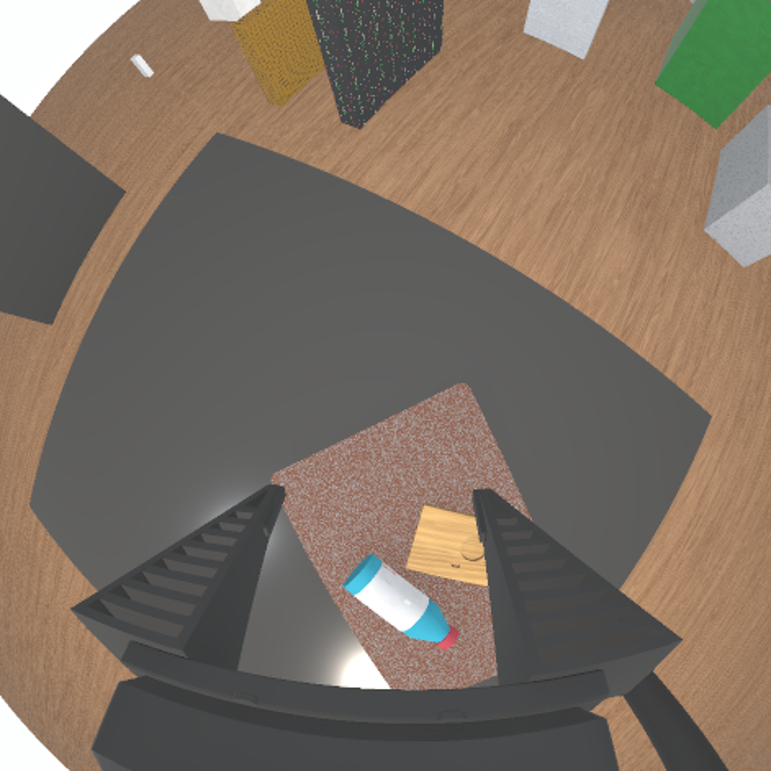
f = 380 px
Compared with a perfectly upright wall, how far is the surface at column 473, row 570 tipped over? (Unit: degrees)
89
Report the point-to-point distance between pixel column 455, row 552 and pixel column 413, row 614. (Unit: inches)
3.4
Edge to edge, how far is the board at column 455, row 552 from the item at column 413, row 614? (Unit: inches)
0.4
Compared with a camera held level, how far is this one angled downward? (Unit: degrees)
83
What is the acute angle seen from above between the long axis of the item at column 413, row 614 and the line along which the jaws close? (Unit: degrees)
41
